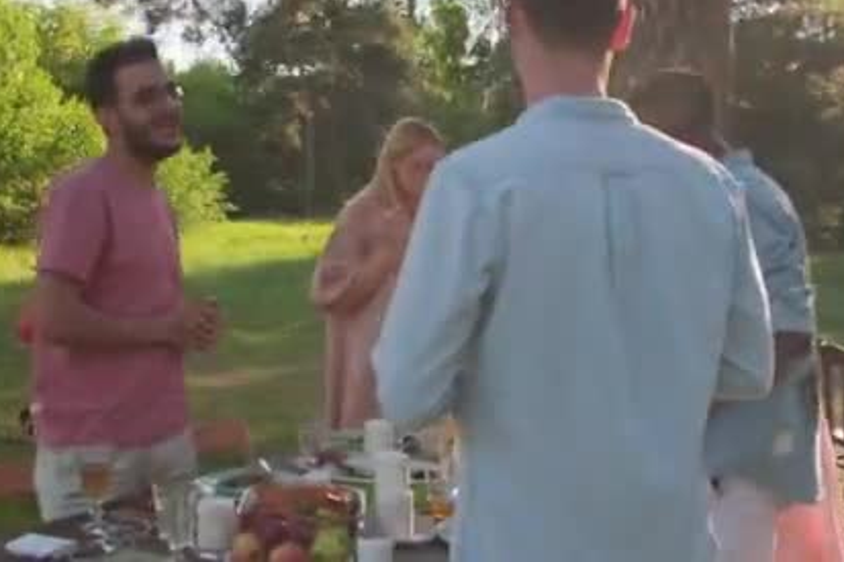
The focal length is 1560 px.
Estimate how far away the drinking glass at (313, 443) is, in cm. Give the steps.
Endpoints: (312, 421), (312, 465)
Actual size ≈ 10.1 cm
Size in pixels = 465 - 421 = 44 px
Distance = focal length * actual size / size in pixels = 1560 * 10.1 / 44 = 358.1 cm
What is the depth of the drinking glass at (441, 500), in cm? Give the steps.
Endpoints: (441, 484), (441, 521)
Actual size ≈ 7.3 cm
Size in pixels = 521 - 484 = 37 px
Distance = focal length * actual size / size in pixels = 1560 * 7.3 / 37 = 307.8 cm
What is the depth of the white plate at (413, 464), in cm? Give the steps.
Endpoints: (344, 461), (440, 469)
Actual size ≈ 20.4 cm
Size in pixels = sqrt((440 - 344)^2 + (469 - 461)^2) = 96 px
Distance = focal length * actual size / size in pixels = 1560 * 20.4 / 96 = 331.5 cm
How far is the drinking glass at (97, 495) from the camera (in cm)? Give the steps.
Endpoints: (103, 457), (103, 543)
Actual size ≈ 15.4 cm
Size in pixels = 543 - 457 = 86 px
Distance = focal length * actual size / size in pixels = 1560 * 15.4 / 86 = 279.3 cm
